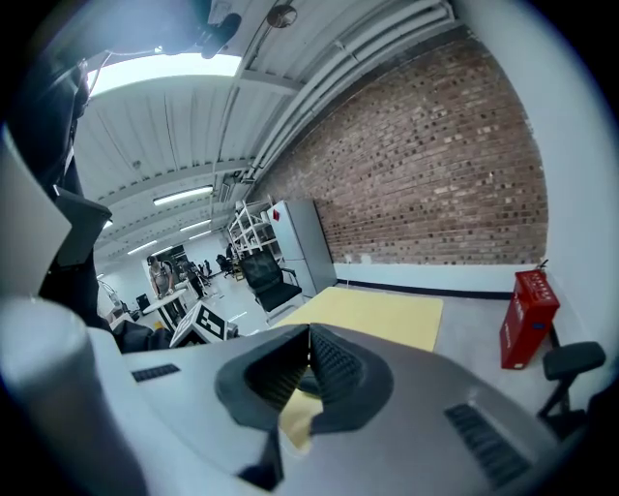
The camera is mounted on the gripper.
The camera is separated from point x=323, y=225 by 2.24m.
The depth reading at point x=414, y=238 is 1.35m.
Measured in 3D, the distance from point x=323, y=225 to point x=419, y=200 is 1.36m.
